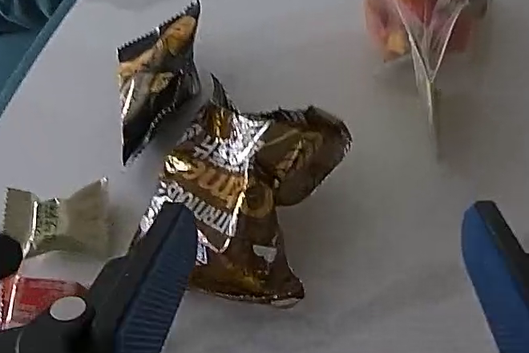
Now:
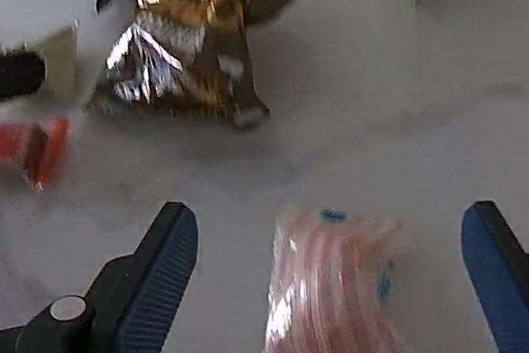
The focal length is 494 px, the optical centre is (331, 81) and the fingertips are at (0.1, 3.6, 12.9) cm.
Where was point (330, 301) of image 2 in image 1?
out of view
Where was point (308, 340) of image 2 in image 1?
out of view
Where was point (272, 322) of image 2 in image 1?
out of view
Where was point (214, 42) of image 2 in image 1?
[246, 227]
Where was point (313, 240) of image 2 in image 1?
out of view
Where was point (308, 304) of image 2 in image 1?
out of view
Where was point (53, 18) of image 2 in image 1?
[80, 171]
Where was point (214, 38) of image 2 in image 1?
[245, 223]
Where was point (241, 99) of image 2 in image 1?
[276, 279]
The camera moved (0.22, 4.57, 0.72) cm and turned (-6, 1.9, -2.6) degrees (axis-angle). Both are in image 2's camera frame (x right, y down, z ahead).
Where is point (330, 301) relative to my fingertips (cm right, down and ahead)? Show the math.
In image 1: out of view, so can't triangulate
Depth ≈ 13.0 cm
Right of the camera ≈ 0.0 cm
Down from the camera ≈ 6.2 cm
From the fingertips = (right, down, depth) − fingertips = (0.0, 6.2, 13.0) − (0.1, 3.6, 12.9) = (-0.1, 2.6, 0.1) cm
Is that point where the fingertips would close? no
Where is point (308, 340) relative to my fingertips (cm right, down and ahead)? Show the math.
In image 1: out of view, so can't triangulate
Depth ≈ 12.7 cm
Right of the camera ≈ -0.7 cm
Down from the camera ≈ 7.4 cm
From the fingertips = (right, down, depth) − fingertips = (-0.7, 7.4, 12.7) − (0.1, 3.6, 12.9) = (-0.8, 3.8, -0.2) cm
Is that point where the fingertips would close? no
